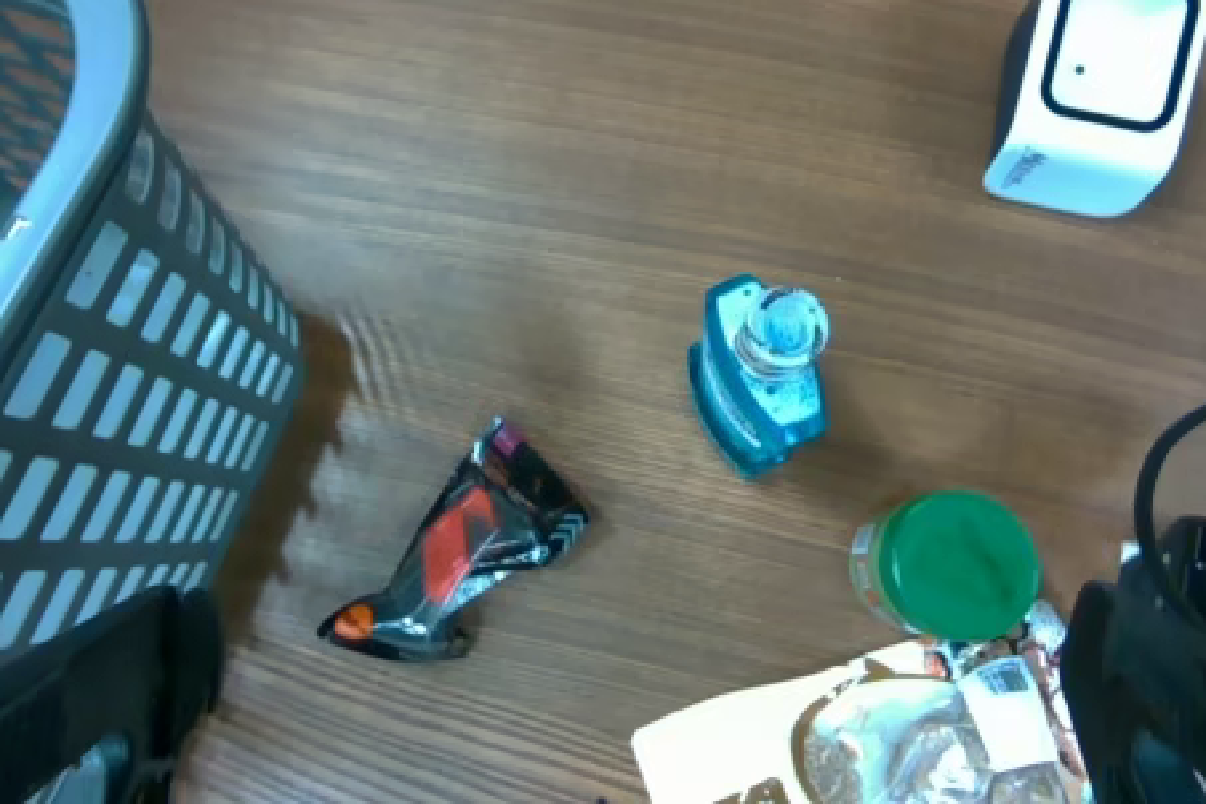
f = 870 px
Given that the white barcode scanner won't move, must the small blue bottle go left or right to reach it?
right

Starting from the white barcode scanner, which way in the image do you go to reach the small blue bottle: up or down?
down

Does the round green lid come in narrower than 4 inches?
yes

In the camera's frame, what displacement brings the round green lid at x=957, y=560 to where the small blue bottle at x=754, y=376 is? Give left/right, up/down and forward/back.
left 3.8 inches; up 3.3 inches; back 1.6 inches

